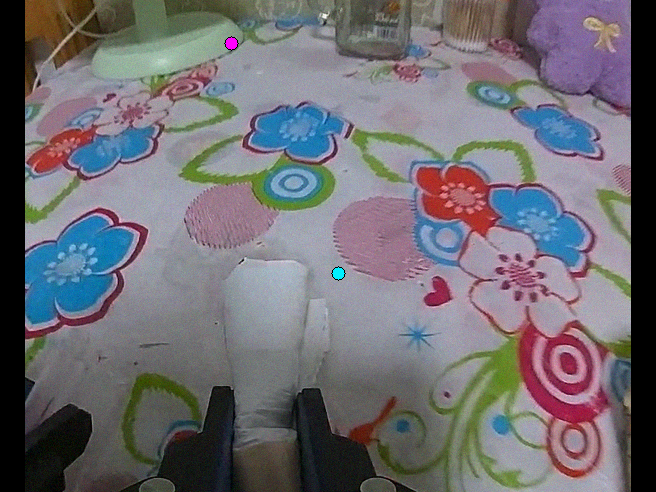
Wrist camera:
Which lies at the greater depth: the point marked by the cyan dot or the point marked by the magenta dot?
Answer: The point marked by the magenta dot
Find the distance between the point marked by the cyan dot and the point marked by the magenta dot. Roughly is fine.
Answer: 33 centimetres
